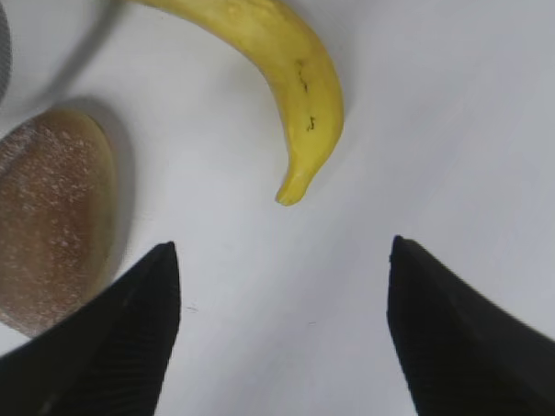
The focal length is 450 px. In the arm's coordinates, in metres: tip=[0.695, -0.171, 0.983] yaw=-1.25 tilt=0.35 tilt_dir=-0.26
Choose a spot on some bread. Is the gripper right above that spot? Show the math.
Bread: at (52, 163)
Where the gripper would land: (225, 179)
Offset right in the picture ≈ -0.093 m
Offset up in the picture ≈ 0.017 m
Picture right, in the arm's axes = (cos(yaw), sin(yaw)) = (cos(-1.25), sin(-1.25)) = (0.315, -0.949)
Picture up, in the arm's axes = (-sin(yaw), cos(yaw)) = (0.949, 0.315)
Move = offset right × picture right + offset up × picture up = -0.093 × (0.315, -0.949) + 0.017 × (0.949, 0.315) = (-0.013, 0.094) m
Target = tip + move = (0.695, -0.171) + (-0.013, 0.094) = (0.682, -0.077) m
Length of the move = √((-0.013)² + 0.094²) = 0.095 m
Lined up (within 0.02 m)? 0.095 ≥ 0.02, so no
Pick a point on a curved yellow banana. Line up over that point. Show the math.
Curved yellow banana: at (230, 6)
Where the gripper would land: (225, 179)
Offset right in the picture ≈ 0.003 m
Offset up in the picture ≈ 0.104 m
Picture right, in the arm's axes = (cos(yaw), sin(yaw)) = (cos(-1.25), sin(-1.25)) = (0.315, -0.949)
Picture up, in the arm's axes = (-sin(yaw), cos(yaw)) = (0.949, 0.315)
Move = offset right × picture right + offset up × picture up = 0.003 × (0.315, -0.949) + 0.104 × (0.949, 0.315) = (0.100, 0.030) m
Target = tip + move = (0.695, -0.171) + (0.100, 0.030) = (0.795, -0.141) m
Length of the move = √(0.100² + 0.030²) = 0.104 m
Lined up already (within 0.02 m)? 0.104 ≥ 0.02, so no
